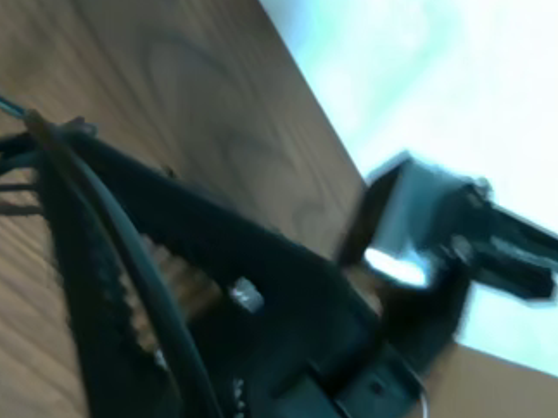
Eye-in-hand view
<question>Does the surface at (299, 140) or the surface at (472, 2) sit farther from the camera?</question>
<answer>the surface at (299, 140)</answer>
<question>What depth does the camera see the surface at (317, 234) at?</question>
<answer>598 mm</answer>
<question>Depth comparison between the surface at (44, 240) and the surface at (427, 121): which is farther?</question>
<answer>the surface at (427, 121)</answer>
<question>At what distance from the camera does the surface at (527, 327) appear?</question>
<answer>798 mm</answer>
